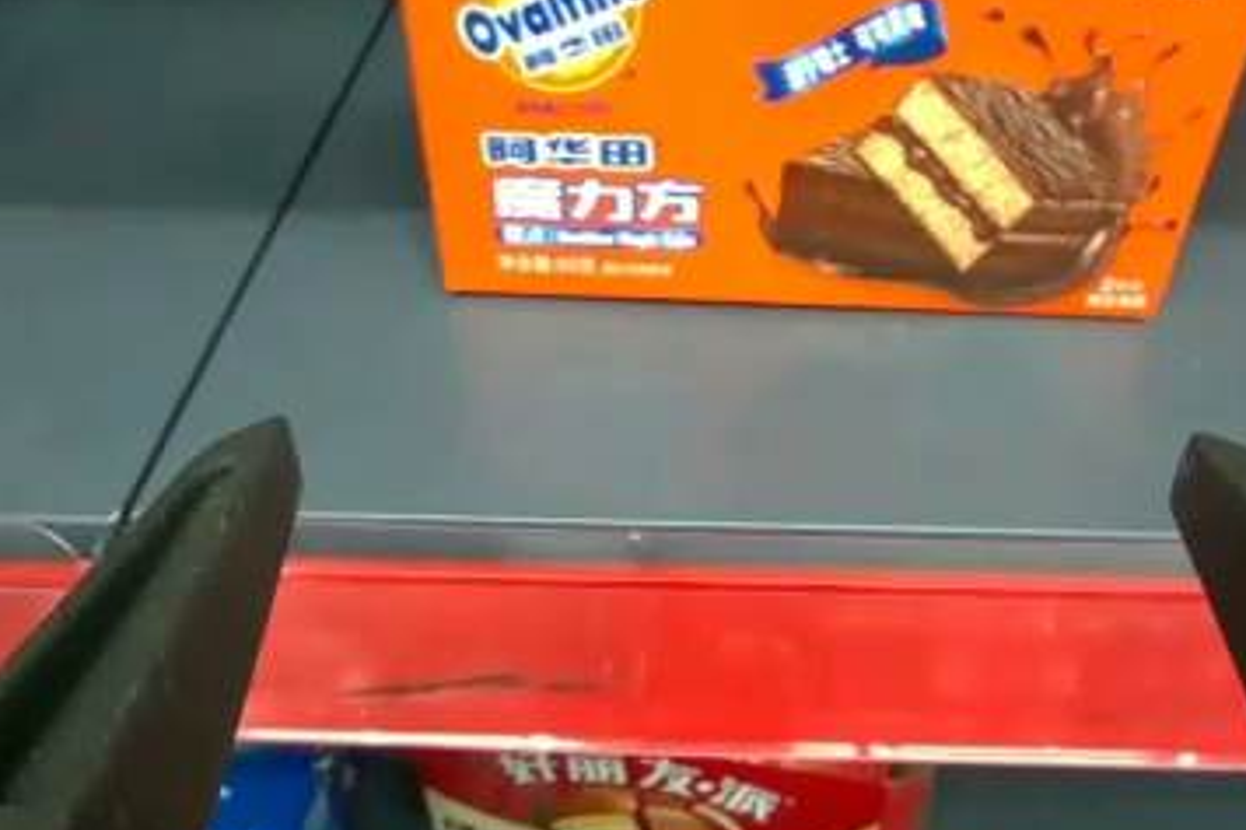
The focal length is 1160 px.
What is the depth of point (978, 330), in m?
0.28
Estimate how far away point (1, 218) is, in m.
0.32
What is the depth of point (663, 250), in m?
0.28
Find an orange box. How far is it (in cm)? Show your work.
Pixel: (827, 78)
Endpoints: (421, 92), (1233, 92)
Size in the image = 1233 - 421 = 812 px
Physical size ≈ 17.6 cm
Distance = focal length × physical size / size in the image = 1160 × 17.6 / 812 = 25.1 cm
